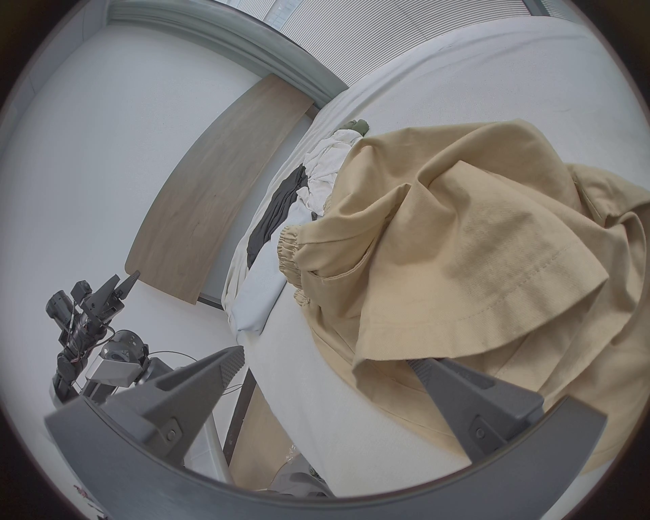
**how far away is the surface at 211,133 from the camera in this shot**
27.3 inches or so.

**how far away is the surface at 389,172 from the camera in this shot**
5.6 inches or so.

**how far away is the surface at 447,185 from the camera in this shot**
3.4 inches or so.

